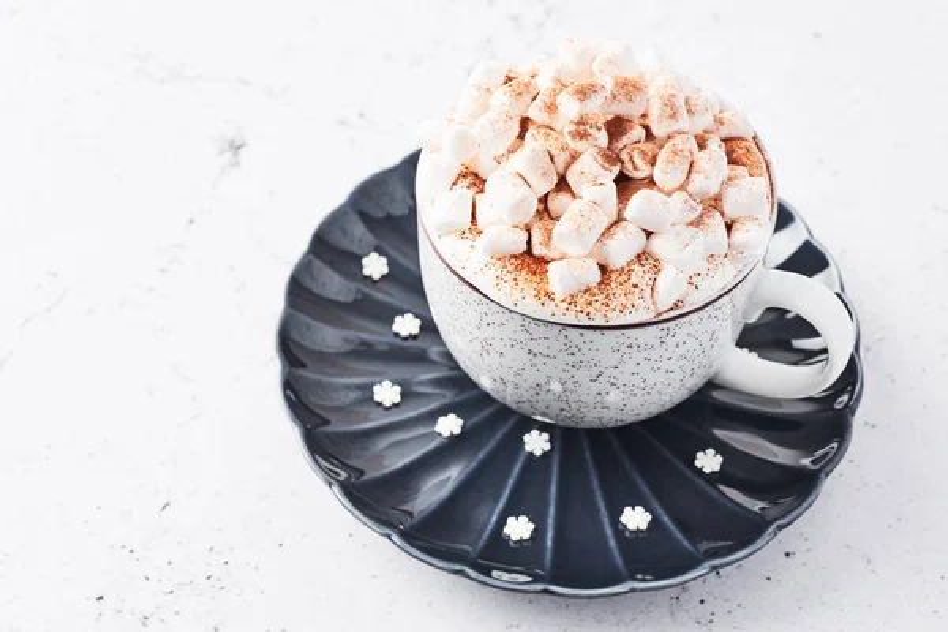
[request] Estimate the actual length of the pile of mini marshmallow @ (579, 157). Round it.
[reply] From one end to the other, the pile of mini marshmallow @ (579, 157) is roughly 9 centimeters.
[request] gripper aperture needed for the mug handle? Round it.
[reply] To fit around the mug handle, the fingers should spread 4 centimeters.
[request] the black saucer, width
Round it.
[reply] The estimated width of the black saucer is 15 centimeters.
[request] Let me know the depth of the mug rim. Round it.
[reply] The mug rim appears at a camera distance of 50 centimeters.
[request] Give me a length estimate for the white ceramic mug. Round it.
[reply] At full length, the white ceramic mug measures close to 11 centimeters.
